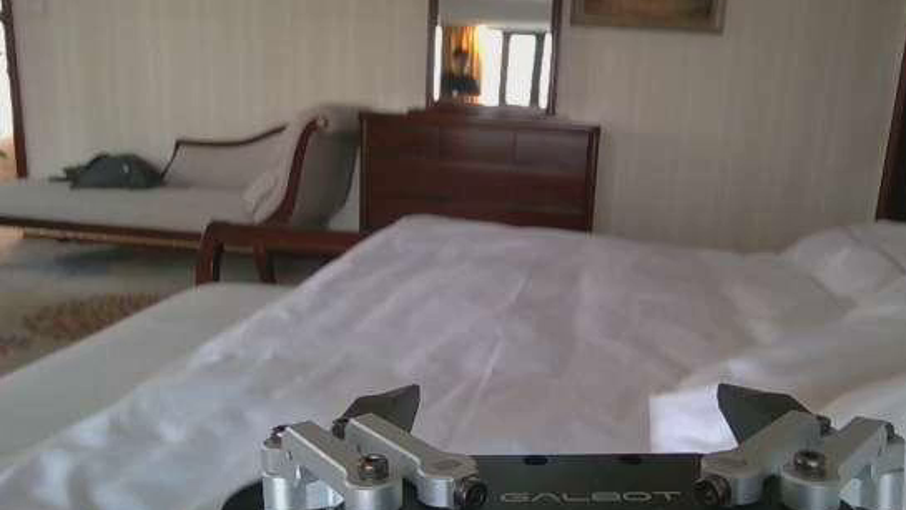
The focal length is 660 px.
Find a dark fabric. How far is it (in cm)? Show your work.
Position in the image: (123, 171)
Endpoints: (64, 171), (158, 171)
Span in pixels = 158 − 64 = 94 px
Real span ≈ 47.2 cm
Depth = focal length × real span ÷ span in pixels = 660 × 47.2 ÷ 94 = 331.4 cm
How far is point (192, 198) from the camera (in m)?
3.166
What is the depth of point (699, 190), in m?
3.513
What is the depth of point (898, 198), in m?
3.293
